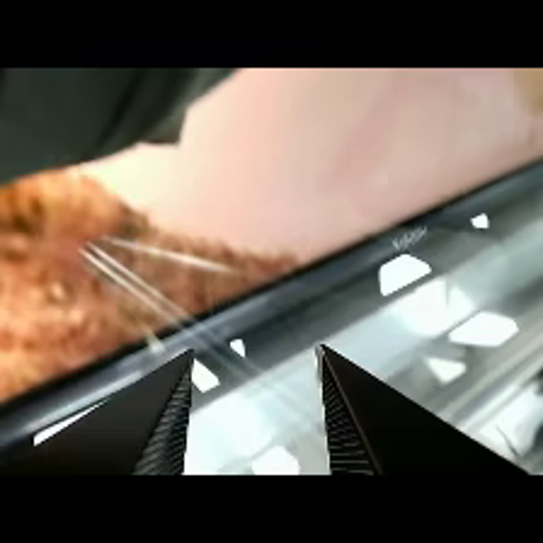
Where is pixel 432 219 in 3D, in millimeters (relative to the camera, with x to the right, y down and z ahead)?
(104, -36, 336)

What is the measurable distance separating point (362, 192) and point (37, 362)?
0.169 m

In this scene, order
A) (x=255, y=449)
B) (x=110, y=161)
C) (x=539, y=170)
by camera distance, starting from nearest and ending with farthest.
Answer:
1. (x=110, y=161)
2. (x=255, y=449)
3. (x=539, y=170)

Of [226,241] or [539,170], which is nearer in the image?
[226,241]

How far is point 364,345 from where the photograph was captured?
303mm

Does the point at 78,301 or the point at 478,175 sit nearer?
the point at 78,301

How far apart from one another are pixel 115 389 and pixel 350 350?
0.125m

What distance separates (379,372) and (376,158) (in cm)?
11.4

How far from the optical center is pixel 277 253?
0.873ft

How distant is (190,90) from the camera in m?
0.207

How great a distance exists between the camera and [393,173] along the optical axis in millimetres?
296

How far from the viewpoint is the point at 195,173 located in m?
0.220

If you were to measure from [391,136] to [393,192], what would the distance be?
3.1 centimetres

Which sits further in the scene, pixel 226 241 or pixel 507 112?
pixel 507 112

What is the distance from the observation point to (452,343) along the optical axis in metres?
0.350

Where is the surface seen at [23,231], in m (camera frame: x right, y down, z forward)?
(-0.075, -0.016, 0.191)

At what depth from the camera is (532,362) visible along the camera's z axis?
40.2cm

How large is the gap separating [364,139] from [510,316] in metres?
0.187

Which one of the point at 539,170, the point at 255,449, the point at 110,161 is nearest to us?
the point at 110,161

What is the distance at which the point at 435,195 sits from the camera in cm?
32.8

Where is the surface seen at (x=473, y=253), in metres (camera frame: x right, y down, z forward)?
(0.132, -0.016, 0.347)

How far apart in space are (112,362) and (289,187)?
0.105 m

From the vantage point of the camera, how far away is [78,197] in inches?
7.78
